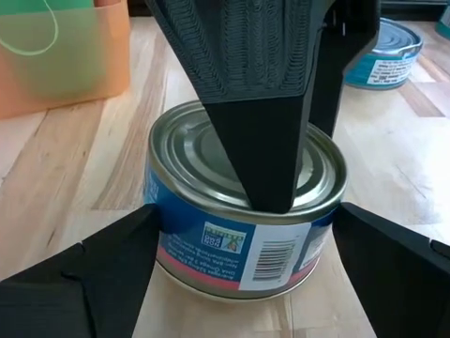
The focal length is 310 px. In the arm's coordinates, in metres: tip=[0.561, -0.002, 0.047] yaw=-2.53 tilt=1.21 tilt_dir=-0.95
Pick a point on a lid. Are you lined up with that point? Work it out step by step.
Lid: pixel (191, 165)
Going straight down, the gripper lands at: (254, 218)
Gap right in the image ≈ -0.021 m
Gap up in the image ≈ 0.008 m
Image right, in the arm's axes = (cos(yaw), sin(yaw)) = (cos(-2.53), sin(-2.53)) = (-0.819, -0.574)
Image up, in the arm's axes = (-sin(yaw), cos(yaw)) = (0.574, -0.819)
Move = gap right * image right + gap up * image up = -0.021 * (-0.819, -0.574) + 0.008 * (0.574, -0.819) = (0.022, 0.006) m
Target = tip + move = (0.561, -0.002) + (0.022, 0.006) = (0.583, 0.004) m
Length of the move = sqrt(0.022^2 + 0.006^2) = 0.023 m
Lined up (within 0.02 m)? 0.023 >= 0.02, so no
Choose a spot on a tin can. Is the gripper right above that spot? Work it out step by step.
Tin can: pixel (381, 71)
Going straight down, the gripper lands at: (254, 218)
Gap right in the image ≈ 0.118 m
Gap up in the image ≈ 0.173 m
Image right, in the arm's axes = (cos(yaw), sin(yaw)) = (cos(-2.53), sin(-2.53)) = (-0.819, -0.574)
Image up, in the arm's axes = (-sin(yaw), cos(yaw)) = (0.574, -0.819)
Move = gap right * image right + gap up * image up = 0.118 * (-0.819, -0.574) + 0.173 * (0.574, -0.819) = (0.003, -0.209) m
Target = tip + move = (0.561, -0.002) + (0.003, -0.209) = (0.564, -0.211) m
Length of the move = sqrt(0.003^2 + (-0.209)^2) = 0.209 m
Lined up (within 0.02 m)? 0.209 >= 0.02, so no
